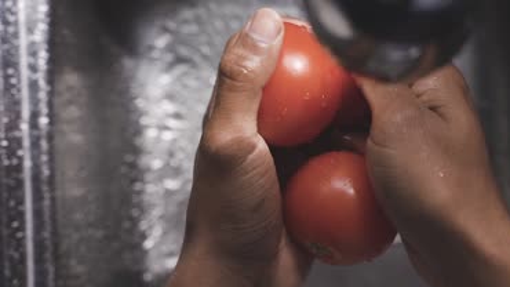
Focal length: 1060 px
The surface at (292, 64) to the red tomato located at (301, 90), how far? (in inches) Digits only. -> 0.6
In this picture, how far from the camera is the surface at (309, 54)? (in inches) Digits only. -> 21.2
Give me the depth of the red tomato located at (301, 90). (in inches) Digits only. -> 21.0
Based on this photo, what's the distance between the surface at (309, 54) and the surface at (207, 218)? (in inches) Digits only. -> 4.0
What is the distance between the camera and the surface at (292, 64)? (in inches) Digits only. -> 21.1
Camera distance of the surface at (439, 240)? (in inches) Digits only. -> 21.3
